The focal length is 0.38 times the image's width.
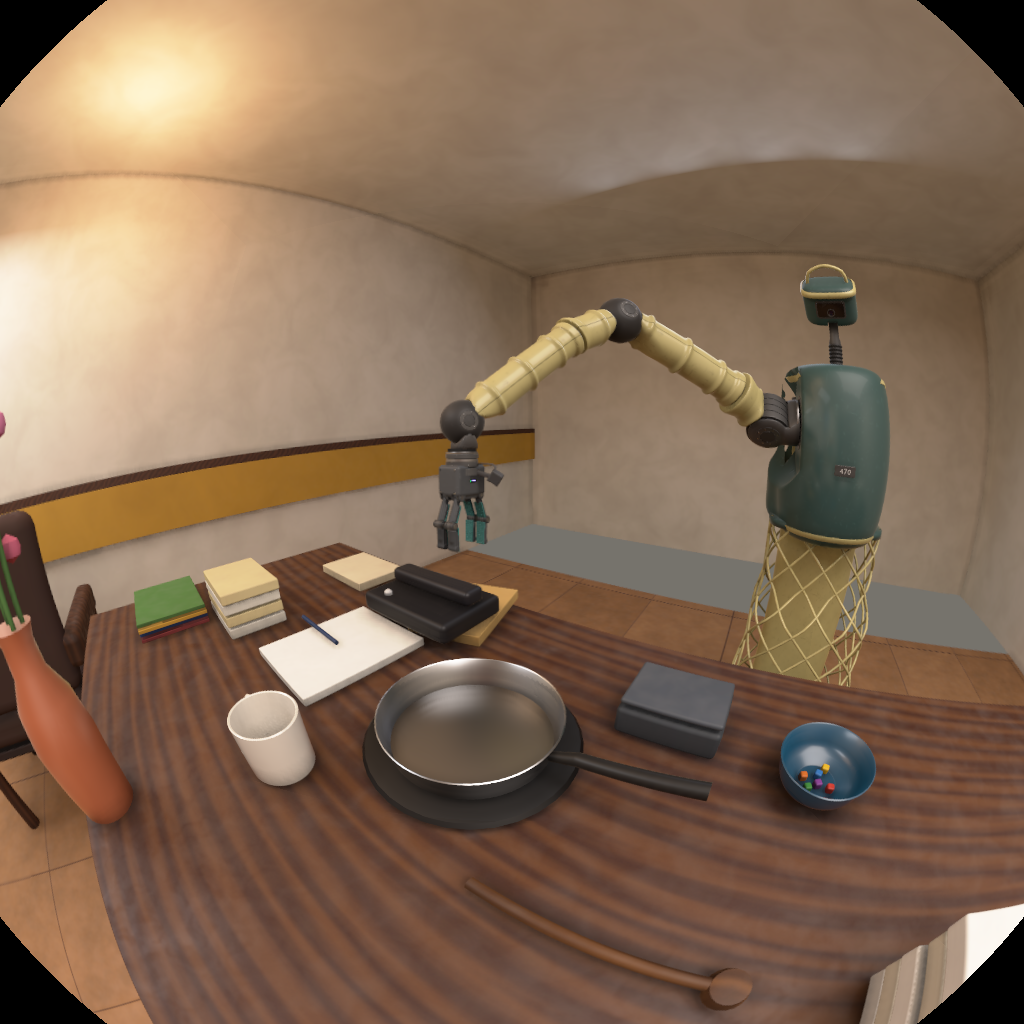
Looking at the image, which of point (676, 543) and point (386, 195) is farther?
point (676, 543)

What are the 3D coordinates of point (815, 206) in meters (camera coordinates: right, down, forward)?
(2.131, -2.145, 1.561)

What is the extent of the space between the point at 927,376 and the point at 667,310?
2609 mm

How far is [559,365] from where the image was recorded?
0.80 metres

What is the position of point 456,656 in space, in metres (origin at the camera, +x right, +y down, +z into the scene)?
(-0.107, 0.278, 0.719)

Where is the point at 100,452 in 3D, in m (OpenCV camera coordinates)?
(-2.148, -0.311, 1.227)

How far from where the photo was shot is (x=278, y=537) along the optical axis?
2234 millimetres

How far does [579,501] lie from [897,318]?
3827mm

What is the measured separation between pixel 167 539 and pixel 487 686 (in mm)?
2163

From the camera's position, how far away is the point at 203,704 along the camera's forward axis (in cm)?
48.3

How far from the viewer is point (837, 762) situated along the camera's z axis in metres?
0.33

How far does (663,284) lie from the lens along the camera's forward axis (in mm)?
3188

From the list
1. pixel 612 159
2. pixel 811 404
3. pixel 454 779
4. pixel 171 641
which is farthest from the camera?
pixel 612 159

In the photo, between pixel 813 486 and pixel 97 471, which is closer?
pixel 813 486

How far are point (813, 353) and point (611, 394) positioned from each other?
205.8cm

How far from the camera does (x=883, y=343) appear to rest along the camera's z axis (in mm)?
2078

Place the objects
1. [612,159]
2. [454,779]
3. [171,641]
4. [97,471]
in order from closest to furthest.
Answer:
[454,779] < [171,641] < [97,471] < [612,159]

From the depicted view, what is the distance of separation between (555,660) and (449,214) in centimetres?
319.7

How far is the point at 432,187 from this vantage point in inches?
79.70

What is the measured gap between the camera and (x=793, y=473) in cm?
96.0

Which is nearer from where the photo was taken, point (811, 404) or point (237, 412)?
point (811, 404)

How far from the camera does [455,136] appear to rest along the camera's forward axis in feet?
4.83

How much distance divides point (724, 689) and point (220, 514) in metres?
2.46
